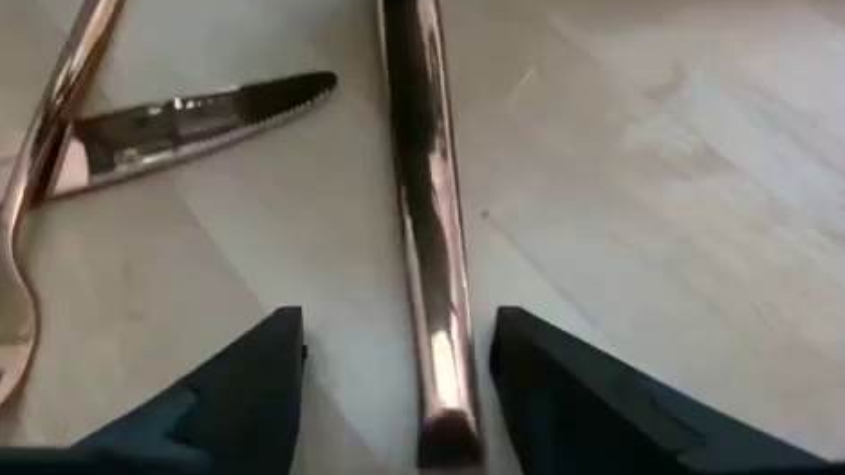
(1) With a horizontal ruler's zero at the left edge of the photo, which has the larger reading, the knife located at (156, 123) or the fork located at (11, 295)?
Solution: The knife.
(2) If the items were listed from top to bottom as they appear in the image, would the fork located at (11, 295) come after the knife located at (156, 123)?
Solution: Yes.
(3) To drag a selection box from the center of the fork located at (11, 295) to the center of the knife located at (156, 123) in top-origin pixel coordinates, would the y displacement be positive or negative?
Solution: Negative.
(4) For the knife located at (156, 123) to come late in a sideways sweep across the picture, which side should the sweep start on, right or left?
Solution: Right.
